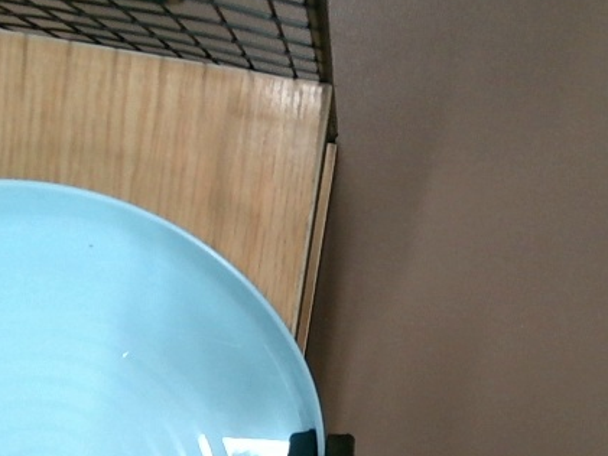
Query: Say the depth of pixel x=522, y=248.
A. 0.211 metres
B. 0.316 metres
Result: B
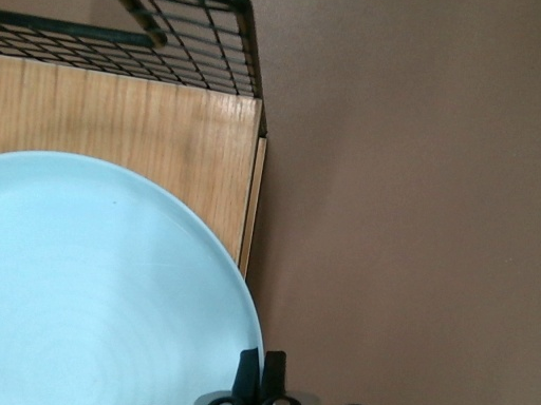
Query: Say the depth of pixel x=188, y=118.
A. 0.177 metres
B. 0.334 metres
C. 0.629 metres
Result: A
